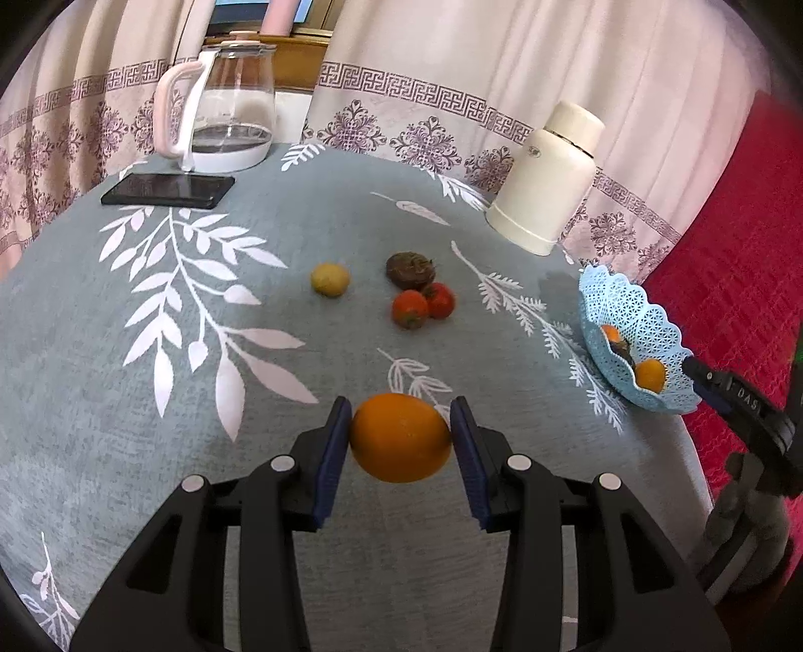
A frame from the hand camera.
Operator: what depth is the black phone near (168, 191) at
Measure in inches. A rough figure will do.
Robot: Estimated at 10 in.
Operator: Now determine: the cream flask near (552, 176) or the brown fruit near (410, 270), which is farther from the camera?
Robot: The cream flask is further away.
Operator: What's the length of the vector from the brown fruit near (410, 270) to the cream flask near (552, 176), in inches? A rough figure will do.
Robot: The distance is about 11 in.
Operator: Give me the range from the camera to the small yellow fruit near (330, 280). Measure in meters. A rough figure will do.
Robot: I'd estimate 0.22 m.
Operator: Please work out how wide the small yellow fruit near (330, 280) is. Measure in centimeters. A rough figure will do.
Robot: Around 3 cm across.
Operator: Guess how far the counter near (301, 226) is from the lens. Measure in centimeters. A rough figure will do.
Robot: Maybe 28 cm.
